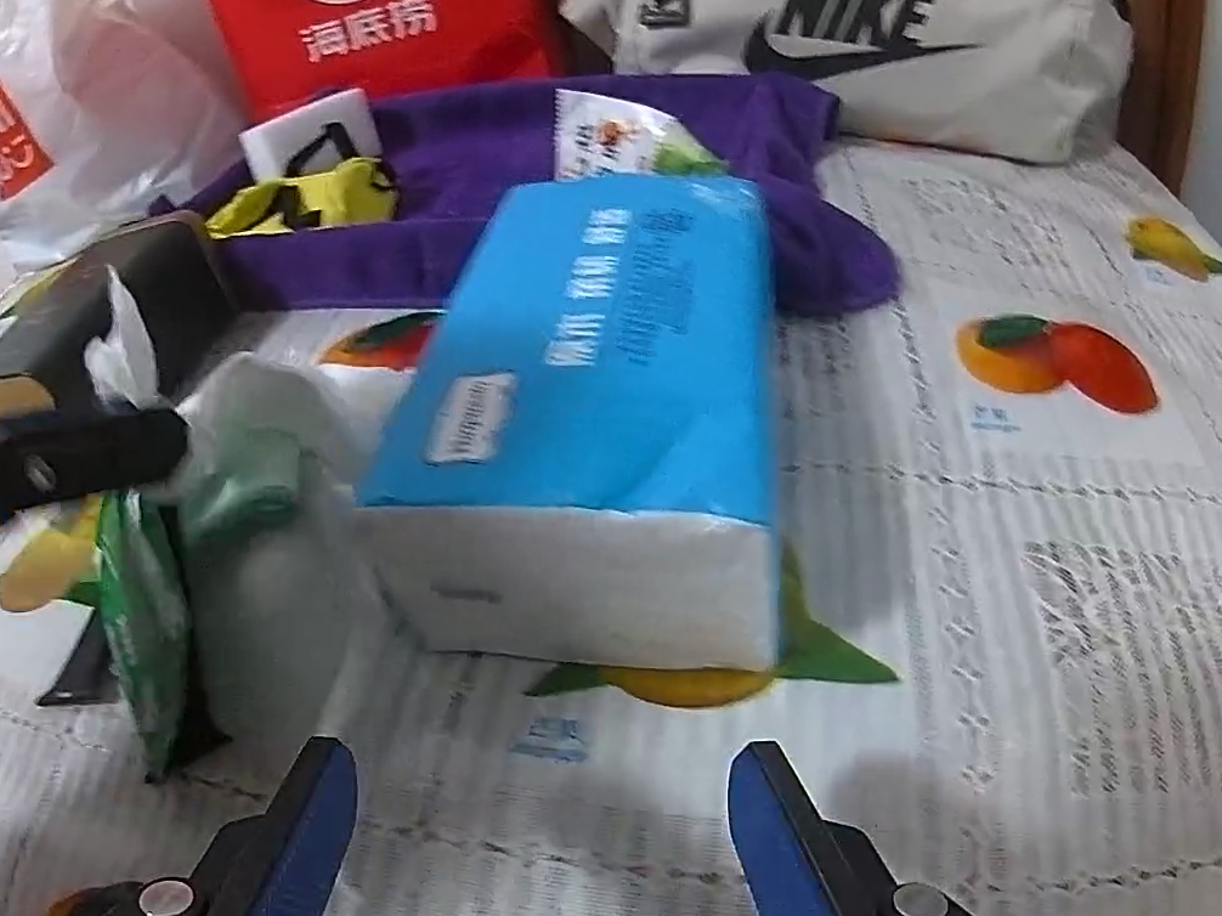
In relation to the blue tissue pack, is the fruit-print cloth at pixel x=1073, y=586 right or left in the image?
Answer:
right
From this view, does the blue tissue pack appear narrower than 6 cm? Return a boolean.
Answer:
False
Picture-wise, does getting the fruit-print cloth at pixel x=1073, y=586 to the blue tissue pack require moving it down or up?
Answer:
up
